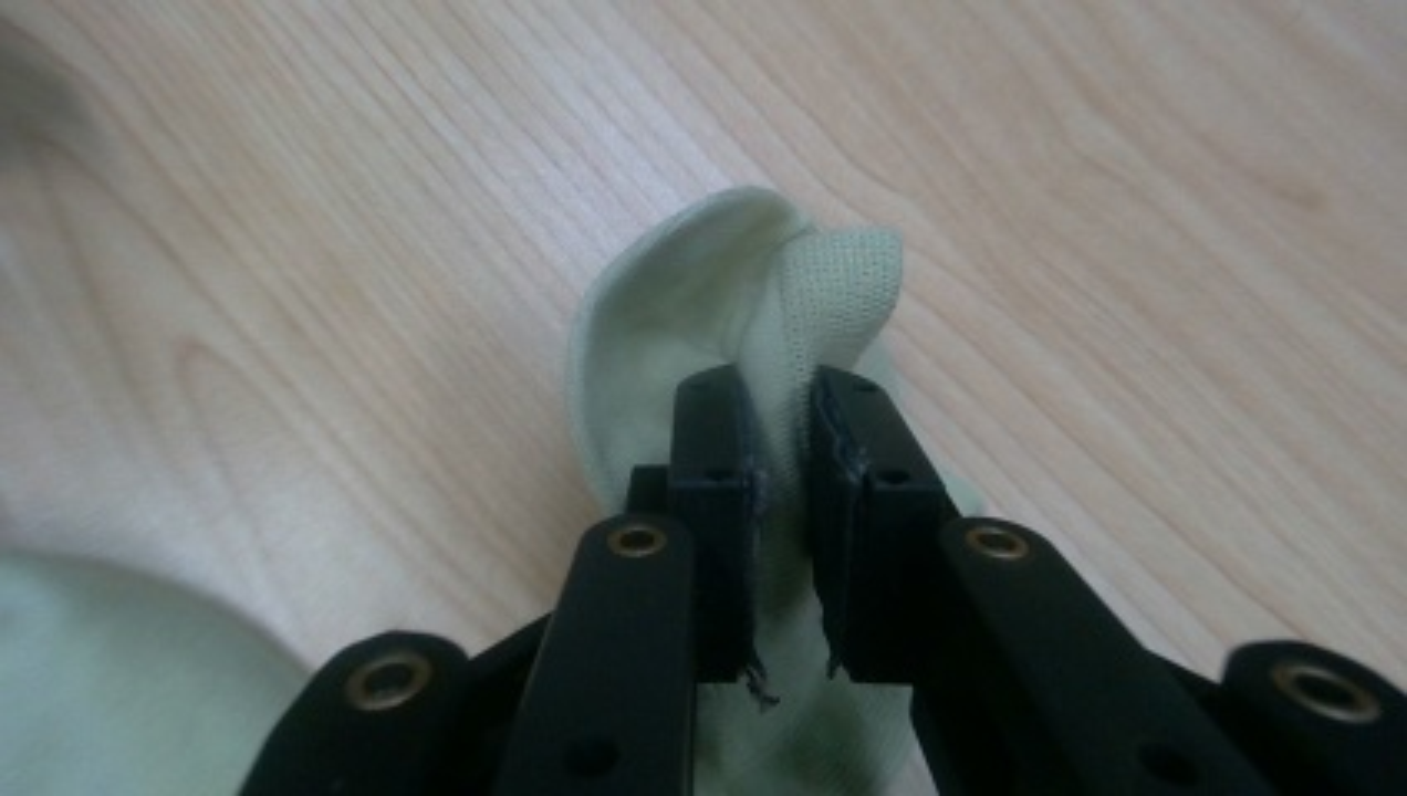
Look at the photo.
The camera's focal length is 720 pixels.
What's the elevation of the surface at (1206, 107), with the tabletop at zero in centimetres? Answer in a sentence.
Its height is 0.0 cm.
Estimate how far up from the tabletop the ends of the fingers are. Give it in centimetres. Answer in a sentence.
The drop is 2.0 cm.
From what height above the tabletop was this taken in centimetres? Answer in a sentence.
The camera is at 12.4 cm.
